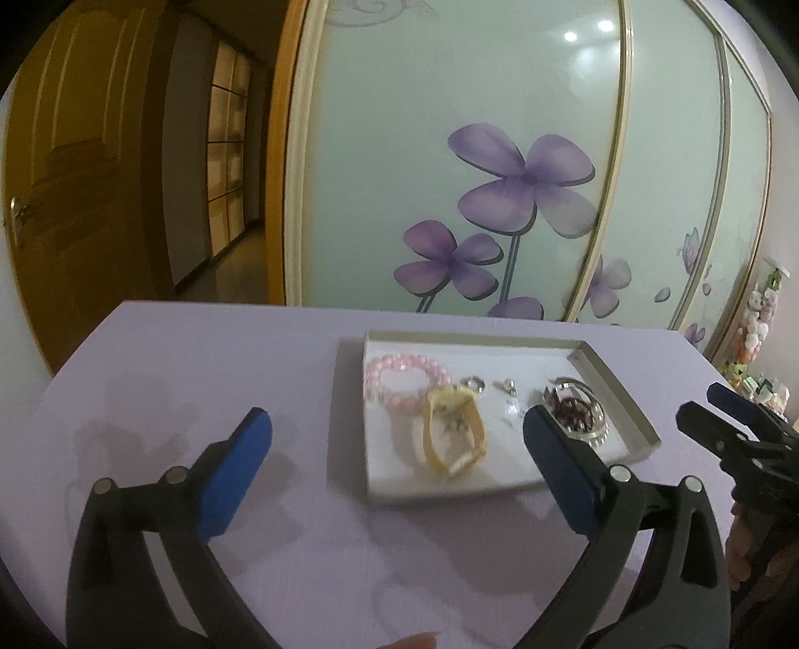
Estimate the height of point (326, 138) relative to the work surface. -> 22.9 centimeters
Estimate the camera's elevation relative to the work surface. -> 20.8 centimeters
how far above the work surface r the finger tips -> 10.9 centimeters
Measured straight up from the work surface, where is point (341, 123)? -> 26.6 centimeters
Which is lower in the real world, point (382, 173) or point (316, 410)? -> point (316, 410)
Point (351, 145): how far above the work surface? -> 21.8 centimeters
